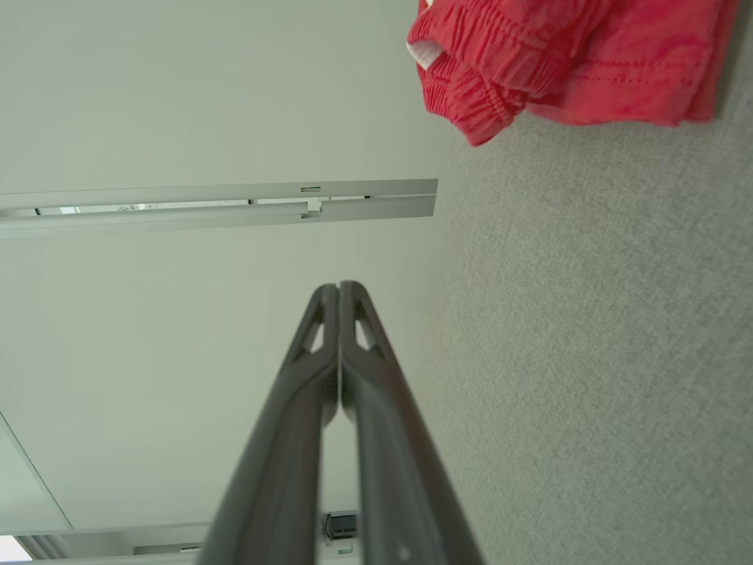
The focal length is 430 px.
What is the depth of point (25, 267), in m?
0.819
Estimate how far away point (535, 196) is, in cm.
22.9
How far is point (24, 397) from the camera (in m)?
1.009
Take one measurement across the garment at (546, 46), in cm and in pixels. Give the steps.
Actual span: about 12.6 cm
Endpoints: (407, 46), (727, 46)
Apparent span = 727 - 407 = 320 px
